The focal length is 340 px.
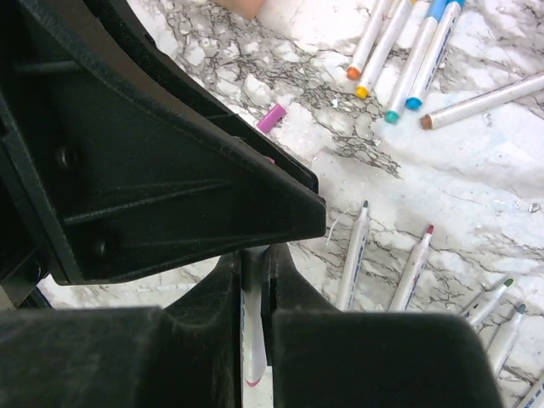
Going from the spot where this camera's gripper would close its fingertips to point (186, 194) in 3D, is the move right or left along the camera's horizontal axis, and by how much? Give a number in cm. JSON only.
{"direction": "left", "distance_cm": 1.9}

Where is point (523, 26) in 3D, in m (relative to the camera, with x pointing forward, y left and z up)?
(0.268, -0.202, 0.145)

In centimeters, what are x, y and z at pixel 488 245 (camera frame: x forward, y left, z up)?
(26.5, -17.2, -3.2)

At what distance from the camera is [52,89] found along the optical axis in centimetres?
8.5

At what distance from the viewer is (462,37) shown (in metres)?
0.282

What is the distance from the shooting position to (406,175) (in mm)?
290

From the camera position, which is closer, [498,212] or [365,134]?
[498,212]

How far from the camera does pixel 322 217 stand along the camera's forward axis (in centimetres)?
11.4

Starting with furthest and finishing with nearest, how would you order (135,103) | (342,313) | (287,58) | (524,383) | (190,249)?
(287,58)
(524,383)
(190,249)
(135,103)
(342,313)

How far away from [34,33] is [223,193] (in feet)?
0.200

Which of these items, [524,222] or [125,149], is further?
[524,222]

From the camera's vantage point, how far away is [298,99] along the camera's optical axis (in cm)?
32.8

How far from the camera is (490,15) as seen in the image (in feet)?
0.907

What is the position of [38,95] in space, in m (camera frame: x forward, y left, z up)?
(0.082, 0.058, 0.027)

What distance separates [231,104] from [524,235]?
0.289m

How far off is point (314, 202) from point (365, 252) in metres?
0.202

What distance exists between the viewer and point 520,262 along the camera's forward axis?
257mm

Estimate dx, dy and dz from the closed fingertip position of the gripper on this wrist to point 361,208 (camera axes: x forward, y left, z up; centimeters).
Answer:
(14.7, -8.5, 1.6)

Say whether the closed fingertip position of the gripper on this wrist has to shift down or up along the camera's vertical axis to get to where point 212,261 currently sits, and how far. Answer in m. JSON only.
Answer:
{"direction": "down", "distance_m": 0.040}

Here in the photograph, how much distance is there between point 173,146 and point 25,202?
0.041 meters

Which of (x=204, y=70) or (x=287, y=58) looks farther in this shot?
(x=204, y=70)

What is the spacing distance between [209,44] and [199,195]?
1.055 ft

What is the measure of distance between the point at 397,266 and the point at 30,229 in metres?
0.266

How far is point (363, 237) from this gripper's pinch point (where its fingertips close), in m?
0.166

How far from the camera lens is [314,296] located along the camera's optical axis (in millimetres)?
85

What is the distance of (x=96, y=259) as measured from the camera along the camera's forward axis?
0.337 feet

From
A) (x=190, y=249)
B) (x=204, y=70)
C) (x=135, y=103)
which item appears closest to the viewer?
(x=135, y=103)
